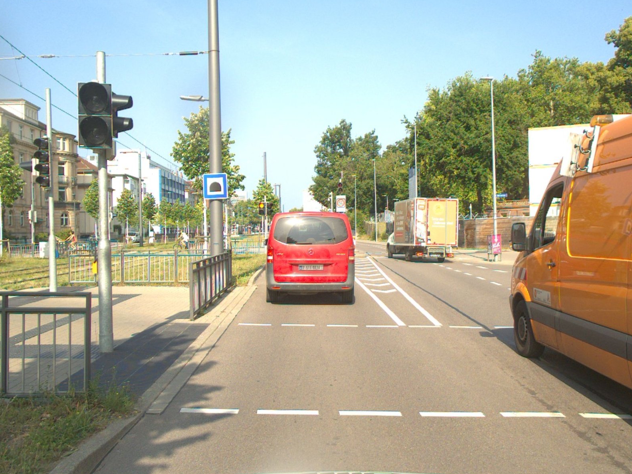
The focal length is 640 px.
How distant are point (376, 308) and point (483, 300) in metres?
2.97

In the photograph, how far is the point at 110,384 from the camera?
245 inches

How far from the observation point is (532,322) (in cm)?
803

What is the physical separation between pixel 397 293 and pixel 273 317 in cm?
499

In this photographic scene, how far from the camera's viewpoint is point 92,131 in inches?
300

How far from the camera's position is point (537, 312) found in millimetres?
7751

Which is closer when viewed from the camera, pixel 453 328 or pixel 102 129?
pixel 102 129

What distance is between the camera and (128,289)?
16.4 meters

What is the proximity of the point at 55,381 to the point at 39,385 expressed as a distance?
135mm

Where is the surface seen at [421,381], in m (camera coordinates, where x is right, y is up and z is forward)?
(1.09, -1.43, 6.67)

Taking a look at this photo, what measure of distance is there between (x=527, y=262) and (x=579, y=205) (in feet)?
5.67

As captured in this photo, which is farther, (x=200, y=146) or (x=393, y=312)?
(x=200, y=146)

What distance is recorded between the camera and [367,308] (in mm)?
12833

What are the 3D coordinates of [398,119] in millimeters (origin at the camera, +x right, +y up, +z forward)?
(8790, 11932, 68872)

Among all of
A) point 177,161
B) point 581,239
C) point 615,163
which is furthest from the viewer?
point 177,161

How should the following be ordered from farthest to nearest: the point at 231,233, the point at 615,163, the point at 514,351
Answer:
1. the point at 231,233
2. the point at 514,351
3. the point at 615,163

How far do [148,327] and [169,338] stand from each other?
1.01m

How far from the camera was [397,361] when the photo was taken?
7.82m

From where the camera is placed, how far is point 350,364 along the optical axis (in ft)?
24.6

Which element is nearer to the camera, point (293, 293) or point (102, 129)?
point (102, 129)

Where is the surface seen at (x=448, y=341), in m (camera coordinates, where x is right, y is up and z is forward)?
(1.87, -1.40, 9.06)

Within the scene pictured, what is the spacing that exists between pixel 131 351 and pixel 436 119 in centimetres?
6551

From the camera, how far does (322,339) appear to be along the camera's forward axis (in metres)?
9.25
